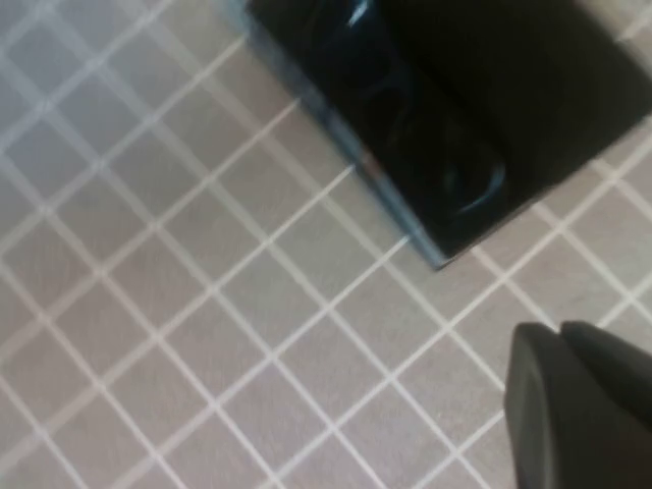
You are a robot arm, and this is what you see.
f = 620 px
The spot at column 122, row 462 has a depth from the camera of 312 millimetres.
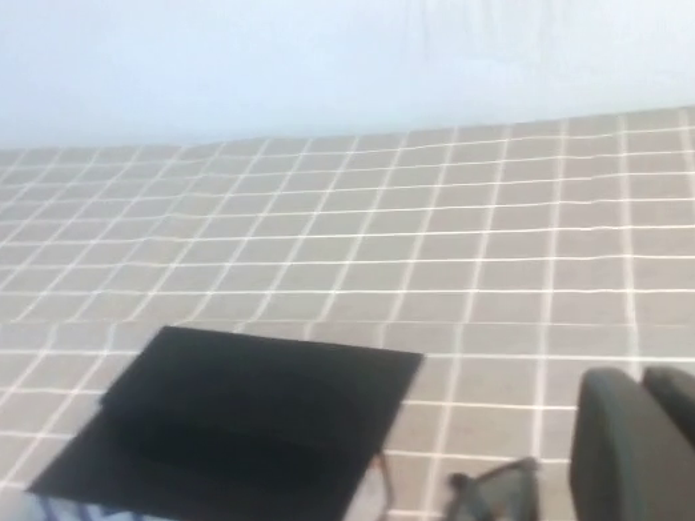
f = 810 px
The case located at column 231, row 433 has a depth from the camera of 398 millimetres.
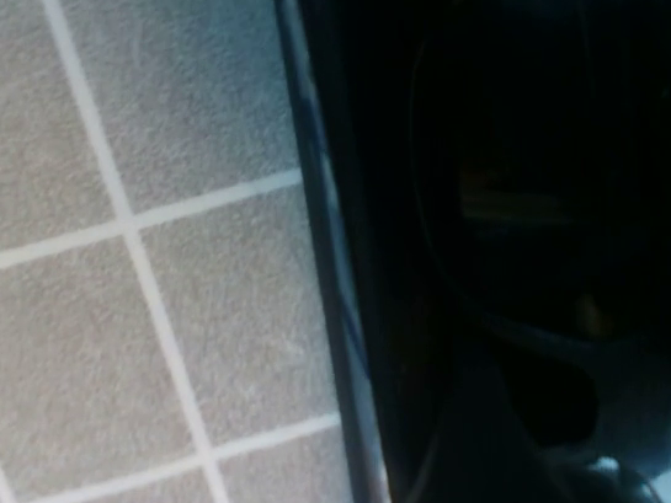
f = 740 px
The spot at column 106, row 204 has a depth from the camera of 129 millimetres.
